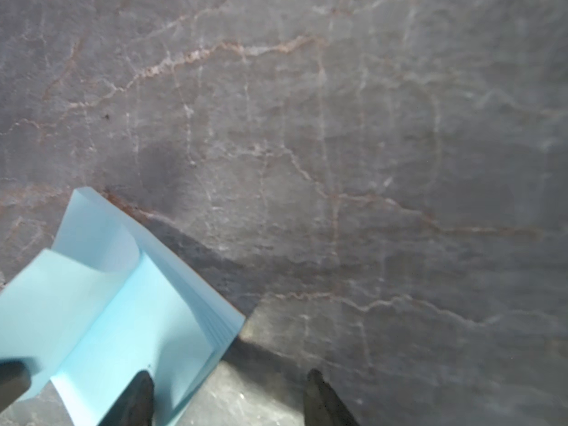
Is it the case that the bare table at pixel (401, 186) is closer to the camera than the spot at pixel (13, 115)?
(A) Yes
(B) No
A

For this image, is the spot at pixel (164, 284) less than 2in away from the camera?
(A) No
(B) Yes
A

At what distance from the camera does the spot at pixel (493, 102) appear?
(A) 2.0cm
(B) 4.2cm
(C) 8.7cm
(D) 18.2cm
C

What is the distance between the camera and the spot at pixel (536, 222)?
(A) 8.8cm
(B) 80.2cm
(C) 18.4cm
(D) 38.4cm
A

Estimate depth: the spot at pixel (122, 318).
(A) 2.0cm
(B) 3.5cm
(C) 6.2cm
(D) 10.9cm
D

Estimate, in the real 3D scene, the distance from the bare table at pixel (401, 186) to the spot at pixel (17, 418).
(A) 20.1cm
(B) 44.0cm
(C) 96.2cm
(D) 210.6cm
A

